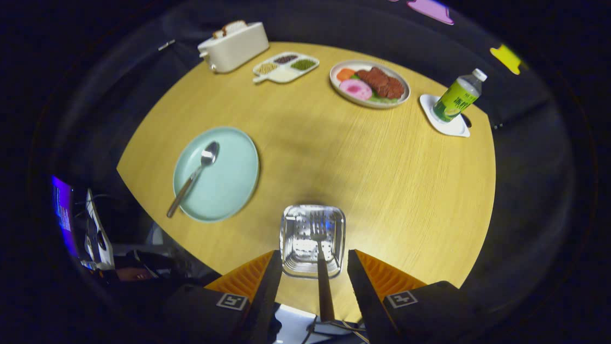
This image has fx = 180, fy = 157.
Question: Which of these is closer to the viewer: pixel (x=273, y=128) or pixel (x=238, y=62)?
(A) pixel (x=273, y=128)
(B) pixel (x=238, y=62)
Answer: (A) pixel (x=273, y=128)

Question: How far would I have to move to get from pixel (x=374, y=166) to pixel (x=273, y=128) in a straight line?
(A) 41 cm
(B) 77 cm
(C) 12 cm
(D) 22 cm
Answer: (D) 22 cm

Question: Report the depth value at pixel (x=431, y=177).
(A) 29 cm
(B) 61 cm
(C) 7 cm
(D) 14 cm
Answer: (A) 29 cm

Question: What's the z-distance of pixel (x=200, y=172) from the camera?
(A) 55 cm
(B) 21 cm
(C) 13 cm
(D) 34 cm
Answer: (D) 34 cm

